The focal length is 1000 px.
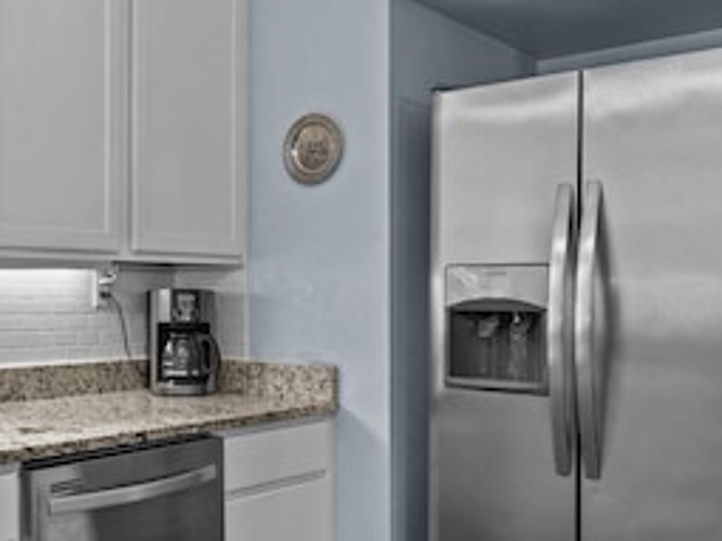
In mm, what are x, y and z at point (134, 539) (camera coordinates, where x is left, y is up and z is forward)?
(536, -642, 2311)

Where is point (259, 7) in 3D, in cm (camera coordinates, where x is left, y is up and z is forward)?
(34, 87, 333)

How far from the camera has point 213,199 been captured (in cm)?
320

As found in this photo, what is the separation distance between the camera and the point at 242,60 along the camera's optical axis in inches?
130

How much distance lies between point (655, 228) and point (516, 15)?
44.3 inches

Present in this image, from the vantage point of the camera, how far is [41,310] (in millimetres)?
3017

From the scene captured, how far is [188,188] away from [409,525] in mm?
1231

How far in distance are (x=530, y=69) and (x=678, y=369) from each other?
171cm

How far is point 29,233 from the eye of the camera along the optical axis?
258cm

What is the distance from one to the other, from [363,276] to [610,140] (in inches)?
32.2

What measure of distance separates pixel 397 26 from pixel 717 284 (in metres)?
1.19

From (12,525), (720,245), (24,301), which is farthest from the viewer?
(24,301)

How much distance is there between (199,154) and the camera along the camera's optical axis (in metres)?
3.14

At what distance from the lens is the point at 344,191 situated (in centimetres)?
312

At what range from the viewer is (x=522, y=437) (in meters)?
2.71

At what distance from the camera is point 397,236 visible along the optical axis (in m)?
3.06

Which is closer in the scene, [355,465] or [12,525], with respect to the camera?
[12,525]

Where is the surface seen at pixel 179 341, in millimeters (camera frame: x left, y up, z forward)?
(583, -228, 3172)

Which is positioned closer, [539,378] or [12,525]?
[12,525]

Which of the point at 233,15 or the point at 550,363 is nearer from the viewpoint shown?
the point at 550,363

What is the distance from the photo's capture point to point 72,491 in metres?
2.15

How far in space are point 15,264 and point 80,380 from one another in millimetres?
644

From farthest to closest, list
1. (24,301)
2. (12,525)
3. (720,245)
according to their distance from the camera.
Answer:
(24,301)
(720,245)
(12,525)
